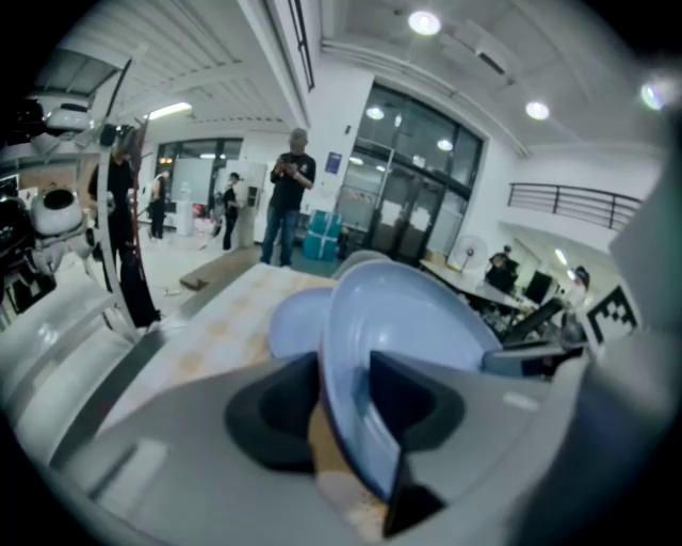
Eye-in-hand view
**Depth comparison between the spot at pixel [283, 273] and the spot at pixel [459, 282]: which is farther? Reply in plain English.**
Depth comparison of the spot at pixel [283, 273] and the spot at pixel [459, 282]: the farther is the spot at pixel [459, 282].

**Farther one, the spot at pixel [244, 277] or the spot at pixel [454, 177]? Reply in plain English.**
Between the spot at pixel [244, 277] and the spot at pixel [454, 177], the greater distance from the camera belongs to the spot at pixel [454, 177].

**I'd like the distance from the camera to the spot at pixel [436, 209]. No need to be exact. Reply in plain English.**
In camera coordinates, the spot at pixel [436, 209] has a depth of 144 in.

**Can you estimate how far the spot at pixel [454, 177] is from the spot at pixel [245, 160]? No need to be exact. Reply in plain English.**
The spot at pixel [245, 160] and the spot at pixel [454, 177] are 196 in apart.

